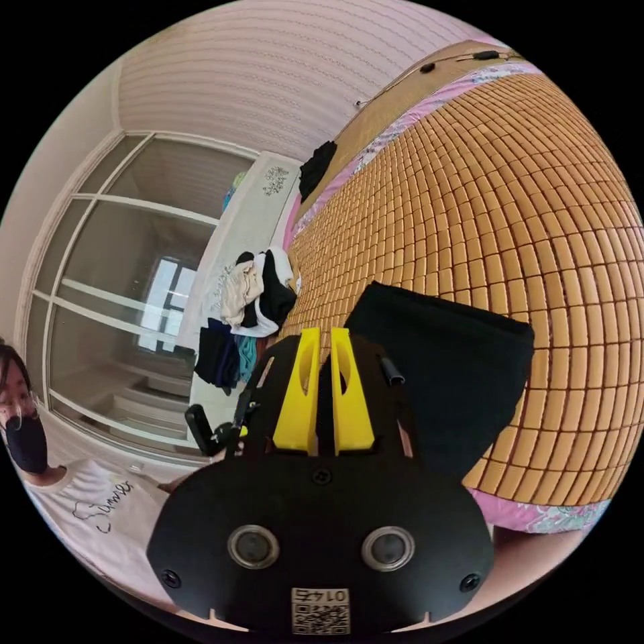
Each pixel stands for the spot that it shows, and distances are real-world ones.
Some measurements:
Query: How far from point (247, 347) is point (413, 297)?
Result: 32.3 inches
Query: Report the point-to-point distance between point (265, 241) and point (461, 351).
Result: 55.5 inches
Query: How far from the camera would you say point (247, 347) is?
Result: 35.3 inches
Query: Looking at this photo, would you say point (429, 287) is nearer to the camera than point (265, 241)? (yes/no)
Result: Yes
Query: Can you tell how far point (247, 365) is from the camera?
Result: 35.8 inches
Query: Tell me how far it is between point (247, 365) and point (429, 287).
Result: 35.0 inches
